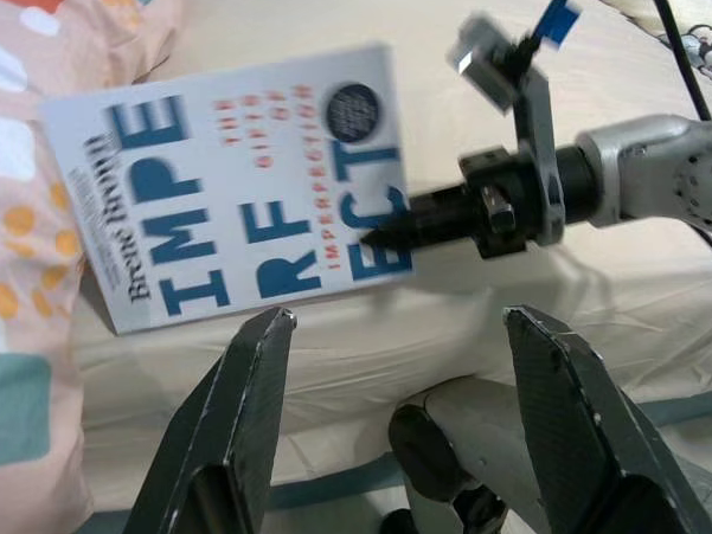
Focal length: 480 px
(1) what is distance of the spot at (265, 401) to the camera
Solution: 86 millimeters
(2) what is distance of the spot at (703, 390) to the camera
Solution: 506 millimeters
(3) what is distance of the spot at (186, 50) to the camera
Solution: 493 millimeters
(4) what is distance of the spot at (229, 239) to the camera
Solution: 296 millimeters
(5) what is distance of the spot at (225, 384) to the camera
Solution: 79 millimeters
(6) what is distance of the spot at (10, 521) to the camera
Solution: 209 millimeters
